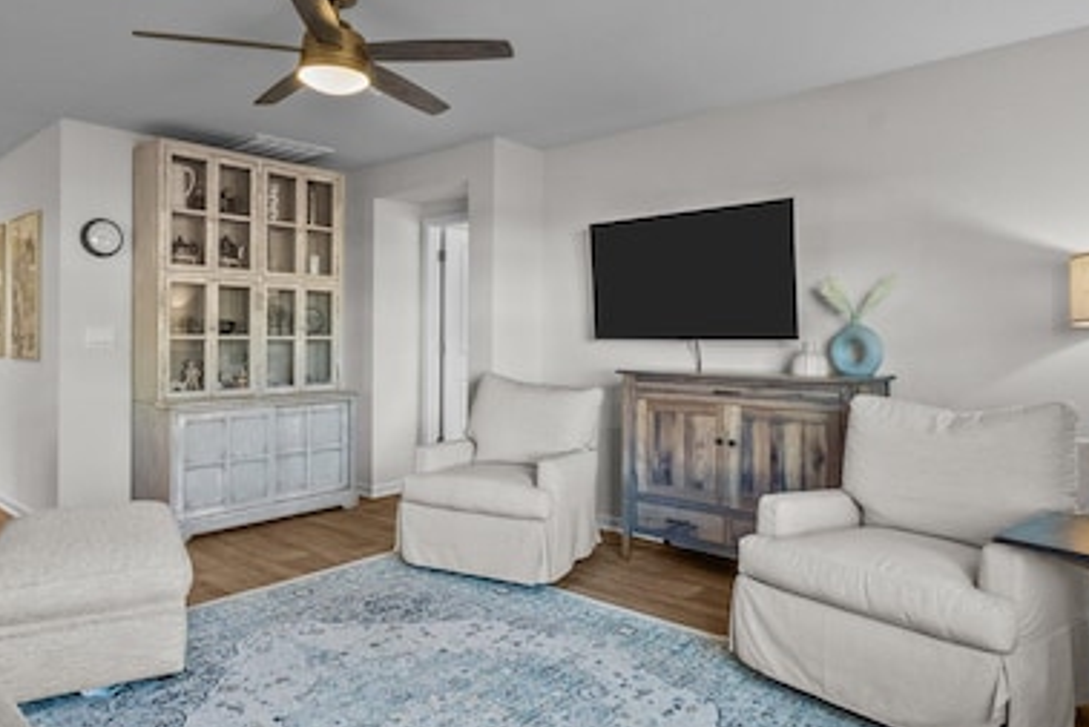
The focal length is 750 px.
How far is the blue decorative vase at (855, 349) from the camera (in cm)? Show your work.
Endpoints: (826, 350), (884, 350)
Physical span: about 27.3 cm
Apparent span = 884 - 826 = 58 px
Depth = focal length * physical span / apparent span = 750 * 27.3 / 58 = 353.0 cm
